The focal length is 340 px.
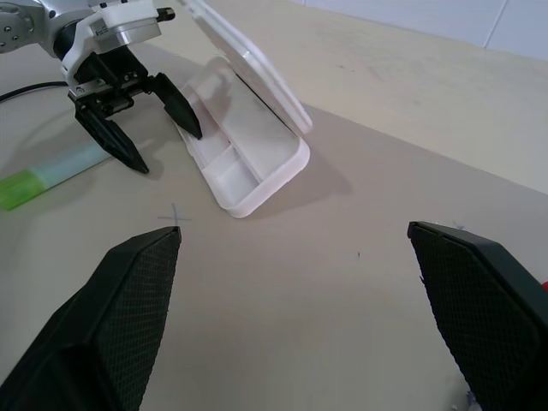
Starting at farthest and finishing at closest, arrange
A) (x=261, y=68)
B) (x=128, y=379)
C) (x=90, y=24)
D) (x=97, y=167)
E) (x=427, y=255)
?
(x=97, y=167), (x=90, y=24), (x=261, y=68), (x=427, y=255), (x=128, y=379)

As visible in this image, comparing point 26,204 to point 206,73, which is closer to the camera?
point 26,204

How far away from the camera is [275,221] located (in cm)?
27.4

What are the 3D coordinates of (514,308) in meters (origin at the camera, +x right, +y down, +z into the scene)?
(0.044, 0.019, 0.060)

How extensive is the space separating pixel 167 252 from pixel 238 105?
0.859ft

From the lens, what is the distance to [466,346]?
0.073 metres

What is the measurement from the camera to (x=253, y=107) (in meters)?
0.315

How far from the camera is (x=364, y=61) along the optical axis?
54.5 centimetres

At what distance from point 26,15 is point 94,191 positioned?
0.158 meters

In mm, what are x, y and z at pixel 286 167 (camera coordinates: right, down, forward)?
(13, -28, 256)

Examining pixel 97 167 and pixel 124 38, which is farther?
pixel 97 167

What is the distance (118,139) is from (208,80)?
4.92 inches

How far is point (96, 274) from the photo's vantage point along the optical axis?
0.068 m

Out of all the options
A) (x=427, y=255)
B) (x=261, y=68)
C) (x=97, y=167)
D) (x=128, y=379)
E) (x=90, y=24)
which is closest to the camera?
(x=128, y=379)

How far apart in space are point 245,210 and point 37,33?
248 mm

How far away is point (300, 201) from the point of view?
294 mm

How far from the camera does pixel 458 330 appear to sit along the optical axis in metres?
0.076

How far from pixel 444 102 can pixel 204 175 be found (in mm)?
355

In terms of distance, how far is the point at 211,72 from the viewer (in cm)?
37.3

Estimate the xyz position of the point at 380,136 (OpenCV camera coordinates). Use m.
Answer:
(0.127, -0.078, 0.384)

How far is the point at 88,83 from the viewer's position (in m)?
0.306

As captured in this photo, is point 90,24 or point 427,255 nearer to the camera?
point 427,255
